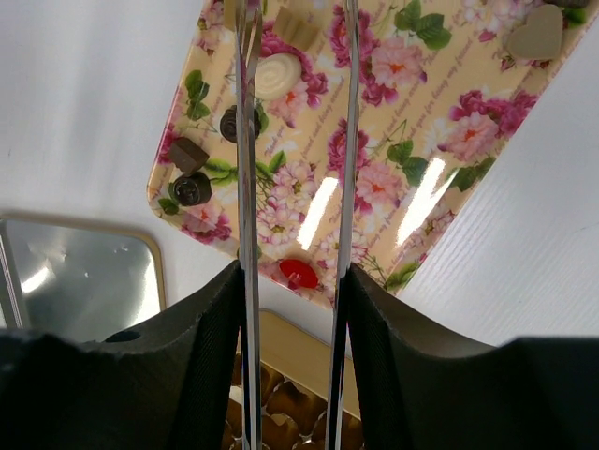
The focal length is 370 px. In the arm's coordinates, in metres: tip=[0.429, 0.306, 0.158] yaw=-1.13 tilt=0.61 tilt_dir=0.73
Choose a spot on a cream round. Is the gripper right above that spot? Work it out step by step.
Cream round: pixel (278, 75)
Where the gripper would land: (333, 198)
Offset right in the picture: about -0.037 m
Offset up in the picture: about 0.085 m
Picture right, in the arm's axes = (cos(yaw), sin(yaw)) = (cos(-1.13), sin(-1.13)) = (0.427, -0.904)
Picture up, in the arm's axes = (-sin(yaw), cos(yaw)) = (0.904, 0.427)
Move = offset right * picture right + offset up * picture up = -0.037 * (0.427, -0.904) + 0.085 * (0.904, 0.427) = (0.061, 0.070) m
Target = tip + move = (0.429, 0.306) + (0.061, 0.070) = (0.490, 0.376) m
Length of the move = sqrt(0.061^2 + 0.070^2) = 0.093 m
Lined up (within 0.02 m)? 0.093 >= 0.02, so no
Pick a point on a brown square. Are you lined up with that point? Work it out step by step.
Brown square: pixel (187, 155)
Where the gripper would land: (333, 198)
Offset right in the picture: about -0.105 m
Offset up in the picture: about 0.032 m
Picture right, in the arm's axes = (cos(yaw), sin(yaw)) = (cos(-1.13), sin(-1.13)) = (0.427, -0.904)
Picture up, in the arm's axes = (-sin(yaw), cos(yaw)) = (0.904, 0.427)
Move = offset right * picture right + offset up * picture up = -0.105 * (0.427, -0.904) + 0.032 * (0.904, 0.427) = (-0.016, 0.109) m
Target = tip + move = (0.429, 0.306) + (-0.016, 0.109) = (0.413, 0.415) m
Length of the move = sqrt((-0.016)^2 + 0.109^2) = 0.110 m
Lined up (within 0.02 m)? 0.110 >= 0.02, so no
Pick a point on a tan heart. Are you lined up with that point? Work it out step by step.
Tan heart: pixel (535, 37)
Where the gripper would land: (333, 198)
Offset right in the picture: about 0.115 m
Offset up in the picture: about 0.104 m
Picture right, in the arm's axes = (cos(yaw), sin(yaw)) = (cos(-1.13), sin(-1.13)) = (0.427, -0.904)
Picture up, in the arm's axes = (-sin(yaw), cos(yaw)) = (0.904, 0.427)
Move = offset right * picture right + offset up * picture up = 0.115 * (0.427, -0.904) + 0.104 * (0.904, 0.427) = (0.143, -0.060) m
Target = tip + move = (0.429, 0.306) + (0.143, -0.060) = (0.572, 0.246) m
Length of the move = sqrt(0.143^2 + (-0.060)^2) = 0.155 m
Lined up (within 0.02 m)? 0.155 >= 0.02, so no
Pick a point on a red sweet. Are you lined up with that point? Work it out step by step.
Red sweet: pixel (299, 274)
Where the gripper would land: (333, 198)
Offset right in the picture: about -0.024 m
Offset up in the picture: about -0.060 m
Picture right, in the arm's axes = (cos(yaw), sin(yaw)) = (cos(-1.13), sin(-1.13)) = (0.427, -0.904)
Picture up, in the arm's axes = (-sin(yaw), cos(yaw)) = (0.904, 0.427)
Move = offset right * picture right + offset up * picture up = -0.024 * (0.427, -0.904) + (-0.060) * (0.904, 0.427) = (-0.064, -0.004) m
Target = tip + move = (0.429, 0.306) + (-0.064, -0.004) = (0.365, 0.302) m
Length of the move = sqrt((-0.064)^2 + (-0.004)^2) = 0.064 m
Lined up (within 0.02 m)? 0.064 >= 0.02, so no
